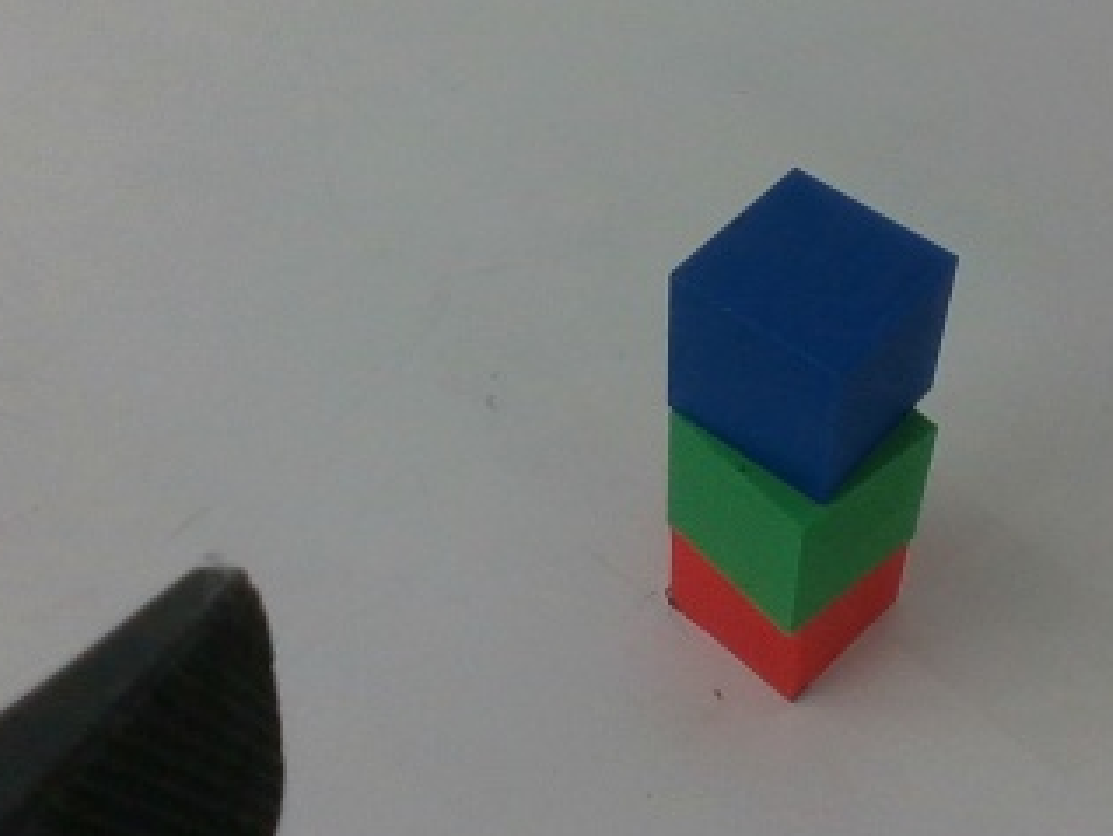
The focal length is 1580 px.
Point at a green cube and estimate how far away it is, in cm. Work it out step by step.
Location: (789, 547)
Opposite edges: (673, 522), (915, 522)
Size in pixels = 915 − 673 = 242 px
True size ≈ 6.7 cm
Depth = focal length × true size ÷ size in pixels = 1580 × 6.7 ÷ 242 = 43.7 cm
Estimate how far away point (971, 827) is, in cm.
43.7
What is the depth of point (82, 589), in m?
0.485
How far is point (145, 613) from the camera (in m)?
0.106
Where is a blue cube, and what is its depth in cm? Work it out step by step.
Location: (810, 292)
Opposite edges: (729, 441), (877, 215)
Size in pixels = √((877 − 729)² + (441 − 215)²) = 270 px
True size ≈ 6.8 cm
Depth = focal length × true size ÷ size in pixels = 1580 × 6.8 ÷ 270 = 39.8 cm
